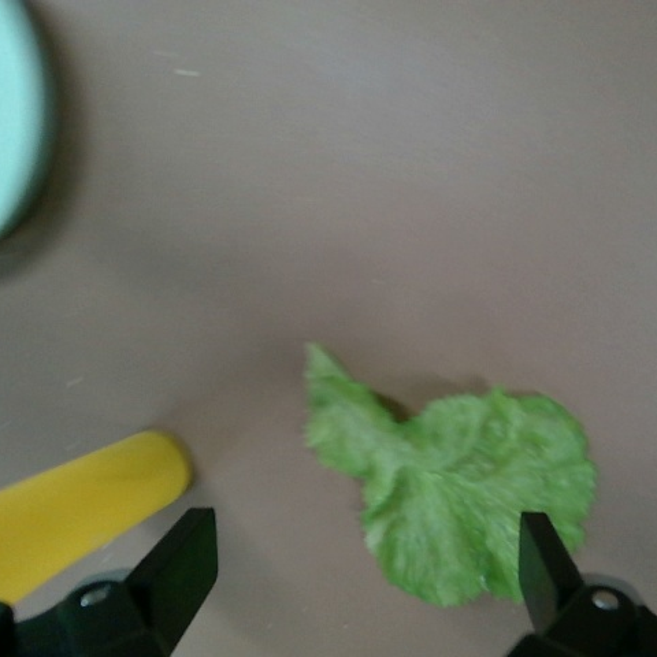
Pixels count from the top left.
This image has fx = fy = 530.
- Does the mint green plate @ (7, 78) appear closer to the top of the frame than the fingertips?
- Yes.
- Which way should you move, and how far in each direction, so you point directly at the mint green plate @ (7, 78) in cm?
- To face the mint green plate head-on, the hand should translate 23.1 centimeters left and 19.4 centimeters up.
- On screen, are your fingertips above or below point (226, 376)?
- The fingertips appear below point (226, 376) in the image.
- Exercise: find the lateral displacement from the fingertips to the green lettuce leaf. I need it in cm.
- In the left-right direction, the green lettuce leaf is displaced from the claw by 3.4 centimeters right.
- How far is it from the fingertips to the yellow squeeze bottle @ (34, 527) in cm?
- Distance from the claw tips to the yellow squeeze bottle is estimated at 16.2 centimeters.
